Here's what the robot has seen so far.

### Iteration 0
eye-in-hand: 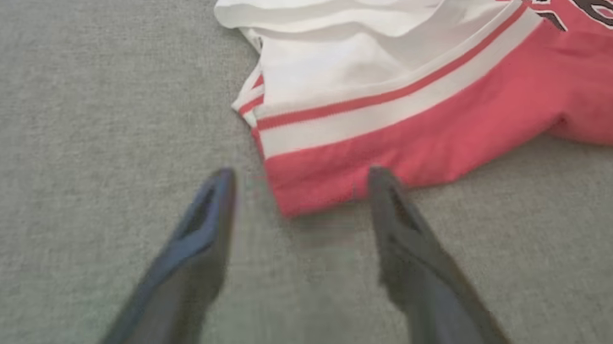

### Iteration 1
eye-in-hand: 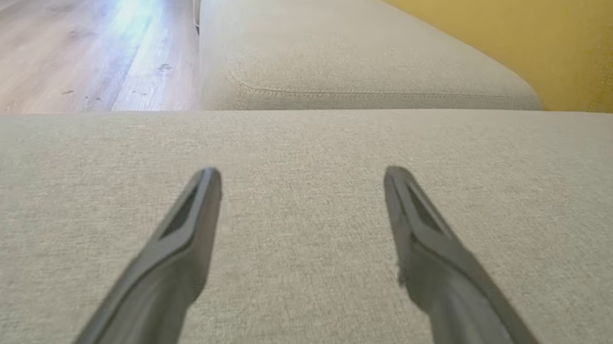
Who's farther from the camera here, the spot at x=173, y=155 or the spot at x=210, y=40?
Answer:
the spot at x=210, y=40
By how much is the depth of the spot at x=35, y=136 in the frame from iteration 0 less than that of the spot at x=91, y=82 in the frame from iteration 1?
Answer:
1181 millimeters
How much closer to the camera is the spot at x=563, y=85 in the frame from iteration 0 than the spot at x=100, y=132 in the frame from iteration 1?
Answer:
158 millimeters
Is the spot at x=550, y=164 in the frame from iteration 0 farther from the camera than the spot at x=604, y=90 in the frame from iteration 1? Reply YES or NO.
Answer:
NO
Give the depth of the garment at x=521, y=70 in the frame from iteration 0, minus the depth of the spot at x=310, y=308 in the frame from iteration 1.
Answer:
-29 millimeters
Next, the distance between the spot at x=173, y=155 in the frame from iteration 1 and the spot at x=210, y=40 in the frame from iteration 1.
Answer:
about 586 millimeters
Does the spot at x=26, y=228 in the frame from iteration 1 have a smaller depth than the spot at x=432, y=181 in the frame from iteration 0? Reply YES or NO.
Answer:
NO
